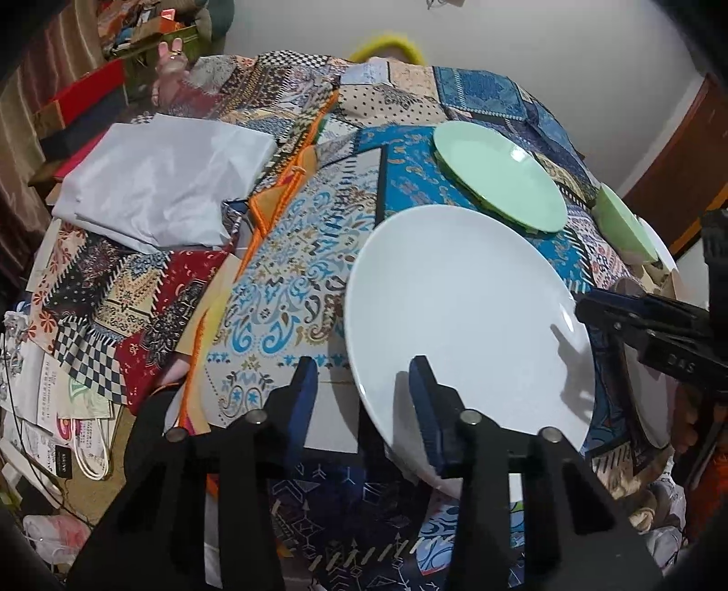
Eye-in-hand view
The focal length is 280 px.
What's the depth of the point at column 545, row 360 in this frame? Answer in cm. 16.0 cm
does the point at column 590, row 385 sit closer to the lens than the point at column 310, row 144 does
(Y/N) Y
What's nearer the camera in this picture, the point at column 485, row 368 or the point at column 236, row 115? the point at column 485, row 368
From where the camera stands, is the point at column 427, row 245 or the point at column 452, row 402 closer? the point at column 452, row 402
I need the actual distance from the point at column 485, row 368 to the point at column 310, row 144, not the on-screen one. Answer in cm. 40.2 cm
